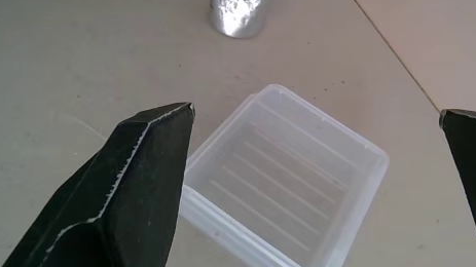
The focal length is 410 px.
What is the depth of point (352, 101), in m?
0.35
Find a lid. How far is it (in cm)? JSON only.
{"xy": [281, 185], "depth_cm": 27.5}
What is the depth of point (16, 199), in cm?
22.5
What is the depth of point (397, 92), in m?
0.37
